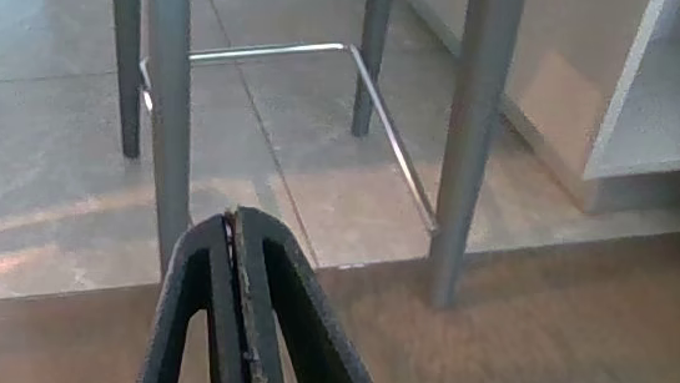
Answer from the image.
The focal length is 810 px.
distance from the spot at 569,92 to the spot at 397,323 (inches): 16
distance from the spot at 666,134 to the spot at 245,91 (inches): 26
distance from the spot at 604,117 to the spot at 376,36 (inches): 14
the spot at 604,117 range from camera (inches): 44
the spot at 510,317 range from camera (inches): 43
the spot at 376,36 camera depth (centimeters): 129
